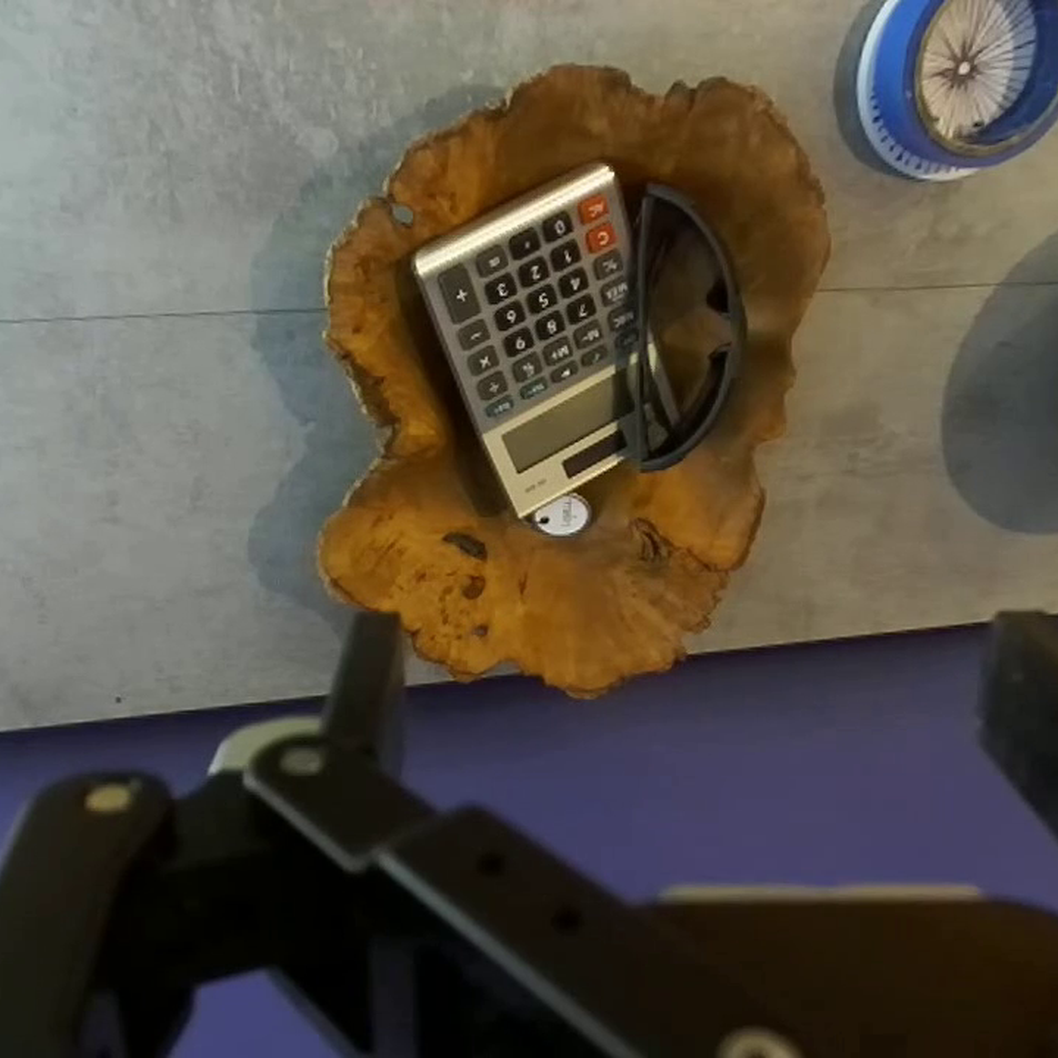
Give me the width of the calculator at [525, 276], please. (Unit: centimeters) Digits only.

9.3

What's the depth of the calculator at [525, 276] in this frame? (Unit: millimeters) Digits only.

487

